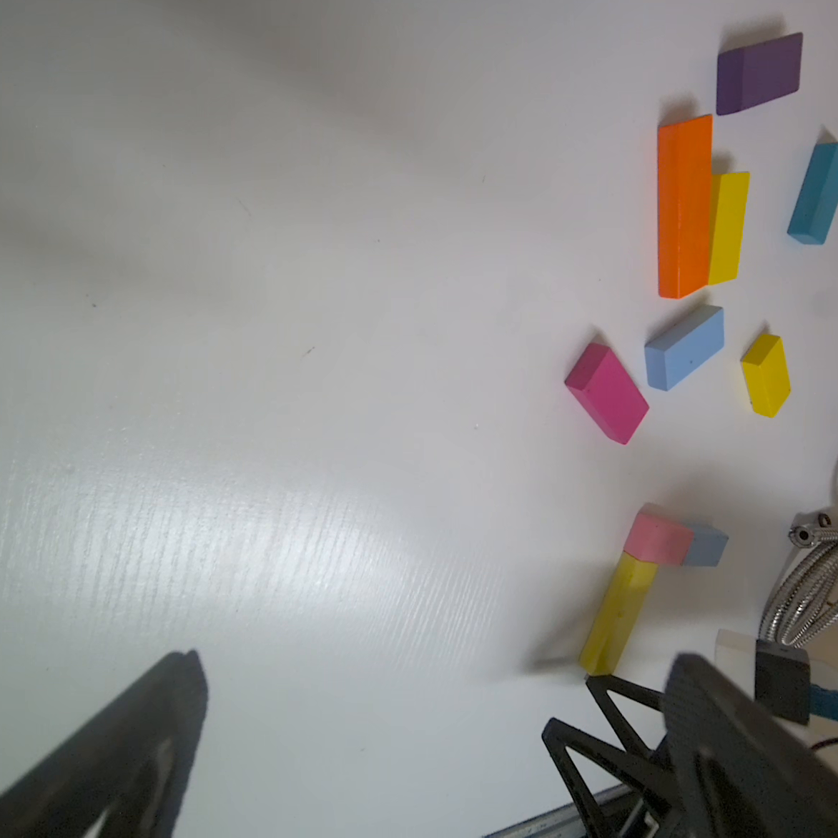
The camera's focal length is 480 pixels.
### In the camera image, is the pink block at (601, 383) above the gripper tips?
Yes

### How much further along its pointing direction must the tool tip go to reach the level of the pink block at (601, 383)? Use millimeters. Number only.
187

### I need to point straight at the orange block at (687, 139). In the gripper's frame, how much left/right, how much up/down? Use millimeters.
135 right, 93 up

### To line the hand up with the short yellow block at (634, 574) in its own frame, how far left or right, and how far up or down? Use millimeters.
144 right, 170 down

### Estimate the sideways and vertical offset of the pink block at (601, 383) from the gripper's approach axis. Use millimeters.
94 right, 24 down

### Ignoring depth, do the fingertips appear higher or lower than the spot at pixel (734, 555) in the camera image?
Lower

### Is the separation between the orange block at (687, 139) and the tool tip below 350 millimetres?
Yes

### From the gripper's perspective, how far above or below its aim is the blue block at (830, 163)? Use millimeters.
80 up

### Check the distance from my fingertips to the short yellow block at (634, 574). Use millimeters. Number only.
296

